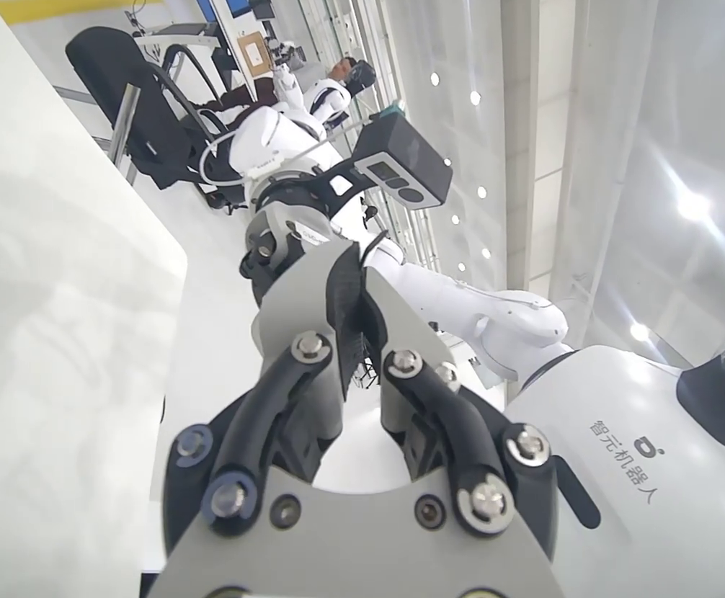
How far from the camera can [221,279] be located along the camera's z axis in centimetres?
259.9

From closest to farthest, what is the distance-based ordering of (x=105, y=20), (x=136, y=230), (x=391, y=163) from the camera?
(x=391, y=163)
(x=136, y=230)
(x=105, y=20)

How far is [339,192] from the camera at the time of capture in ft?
0.953

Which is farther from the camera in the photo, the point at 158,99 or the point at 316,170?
the point at 158,99

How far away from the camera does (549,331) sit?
1.619ft

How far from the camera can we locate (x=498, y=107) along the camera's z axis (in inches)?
167.86

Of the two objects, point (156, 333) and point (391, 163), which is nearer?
point (391, 163)

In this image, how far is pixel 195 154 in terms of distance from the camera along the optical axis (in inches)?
48.38

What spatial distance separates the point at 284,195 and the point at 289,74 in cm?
227.3

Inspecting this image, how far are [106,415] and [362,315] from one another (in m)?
0.345

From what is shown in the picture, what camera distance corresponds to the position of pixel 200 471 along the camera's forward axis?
2.75 inches

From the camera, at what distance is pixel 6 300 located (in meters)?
0.270

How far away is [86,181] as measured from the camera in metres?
0.418

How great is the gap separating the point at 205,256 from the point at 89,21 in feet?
5.266

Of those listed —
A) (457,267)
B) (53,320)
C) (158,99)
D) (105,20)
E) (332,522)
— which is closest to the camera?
(332,522)

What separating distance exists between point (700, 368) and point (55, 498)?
0.660 metres

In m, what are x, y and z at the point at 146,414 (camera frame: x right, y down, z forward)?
(-0.241, 0.130, 0.384)

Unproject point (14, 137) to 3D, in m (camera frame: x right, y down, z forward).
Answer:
(-0.367, -0.168, 0.322)

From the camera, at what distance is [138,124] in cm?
91.6

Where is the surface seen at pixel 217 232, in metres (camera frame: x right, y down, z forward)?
(-1.211, -0.556, 2.809)

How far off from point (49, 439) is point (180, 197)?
2.522 metres

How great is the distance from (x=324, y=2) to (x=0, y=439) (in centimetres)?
636.9

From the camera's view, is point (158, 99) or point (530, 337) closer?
point (530, 337)
